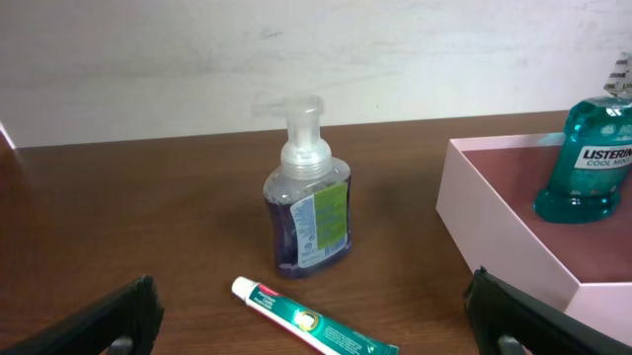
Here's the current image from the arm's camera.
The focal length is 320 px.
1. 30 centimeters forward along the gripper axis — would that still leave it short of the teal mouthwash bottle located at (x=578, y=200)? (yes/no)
No
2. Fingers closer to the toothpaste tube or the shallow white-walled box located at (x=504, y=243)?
The closer one is the toothpaste tube.
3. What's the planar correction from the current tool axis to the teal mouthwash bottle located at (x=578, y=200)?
In the gripper frame, pointing the fingers straight at the teal mouthwash bottle located at (x=578, y=200) calls for a shift of 27.1 centimeters to the right and 9.4 centimeters down.
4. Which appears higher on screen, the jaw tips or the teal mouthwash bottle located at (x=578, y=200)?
In the picture, the teal mouthwash bottle located at (x=578, y=200) appears higher than the jaw tips.
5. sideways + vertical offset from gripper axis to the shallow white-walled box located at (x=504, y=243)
Move the gripper 14.4 centimeters to the right and 8.0 centimeters down.
